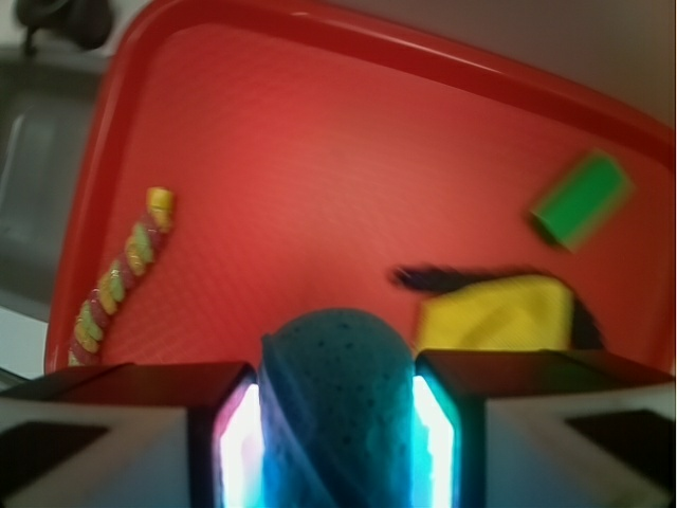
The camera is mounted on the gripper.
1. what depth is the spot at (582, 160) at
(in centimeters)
22.7
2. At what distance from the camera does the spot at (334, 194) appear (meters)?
0.230
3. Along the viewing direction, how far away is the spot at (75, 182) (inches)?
9.0
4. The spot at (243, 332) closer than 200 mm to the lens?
No
